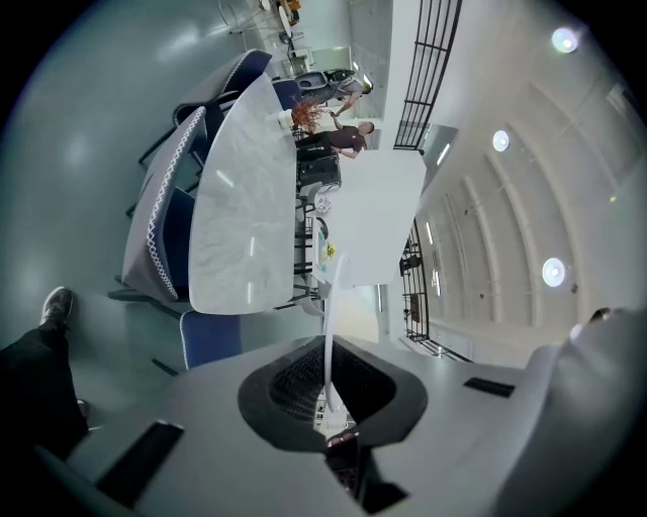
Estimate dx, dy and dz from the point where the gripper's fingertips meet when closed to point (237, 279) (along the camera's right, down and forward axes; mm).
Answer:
(-257, -2, 285)

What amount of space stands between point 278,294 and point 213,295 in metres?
0.369

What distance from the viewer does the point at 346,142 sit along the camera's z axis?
220.1 cm

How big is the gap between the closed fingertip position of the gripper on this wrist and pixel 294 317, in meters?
3.044

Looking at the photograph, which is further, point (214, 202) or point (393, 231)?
point (393, 231)

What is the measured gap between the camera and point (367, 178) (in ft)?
11.847

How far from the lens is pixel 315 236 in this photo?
1.598 m

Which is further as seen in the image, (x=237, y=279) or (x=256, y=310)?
(x=256, y=310)

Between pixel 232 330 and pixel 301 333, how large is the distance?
9.168 feet

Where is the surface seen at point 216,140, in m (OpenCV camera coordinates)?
(-0.285, -0.318, 0.288)

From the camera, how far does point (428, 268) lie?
6.472 m

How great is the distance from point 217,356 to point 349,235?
3254mm

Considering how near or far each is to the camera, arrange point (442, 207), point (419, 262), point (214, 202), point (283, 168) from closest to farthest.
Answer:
point (214, 202) → point (283, 168) → point (419, 262) → point (442, 207)

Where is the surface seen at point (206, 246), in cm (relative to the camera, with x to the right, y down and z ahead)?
(-26.7, -3.2, 29.2)

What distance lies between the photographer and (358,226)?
345.6cm

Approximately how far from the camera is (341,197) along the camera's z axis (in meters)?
3.565

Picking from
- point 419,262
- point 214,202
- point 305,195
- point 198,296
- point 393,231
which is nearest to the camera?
point 198,296

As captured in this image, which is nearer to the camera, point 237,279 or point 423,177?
point 237,279

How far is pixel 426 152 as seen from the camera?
4.872 meters

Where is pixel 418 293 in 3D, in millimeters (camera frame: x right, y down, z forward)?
(3060, 1068, 4527)

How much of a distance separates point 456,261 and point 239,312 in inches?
294.96

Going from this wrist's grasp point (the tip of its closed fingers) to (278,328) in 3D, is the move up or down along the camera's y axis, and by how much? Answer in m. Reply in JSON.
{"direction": "down", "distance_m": 1.024}

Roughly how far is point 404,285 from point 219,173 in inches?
219.54

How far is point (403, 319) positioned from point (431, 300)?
3264mm

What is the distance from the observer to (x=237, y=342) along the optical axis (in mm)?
698

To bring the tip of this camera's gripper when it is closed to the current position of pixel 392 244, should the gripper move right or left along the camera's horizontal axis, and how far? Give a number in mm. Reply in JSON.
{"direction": "right", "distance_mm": 1560}

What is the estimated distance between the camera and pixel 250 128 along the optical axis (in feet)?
1.400
